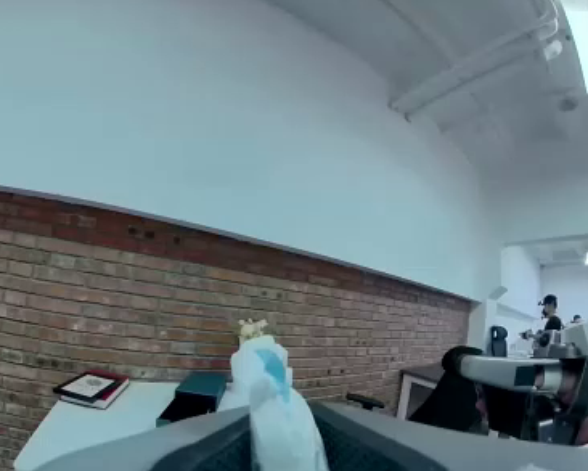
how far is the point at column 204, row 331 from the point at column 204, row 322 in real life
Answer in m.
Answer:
0.044 m
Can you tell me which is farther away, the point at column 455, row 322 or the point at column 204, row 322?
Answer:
the point at column 455, row 322
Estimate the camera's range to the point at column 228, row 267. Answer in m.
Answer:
1.107 m
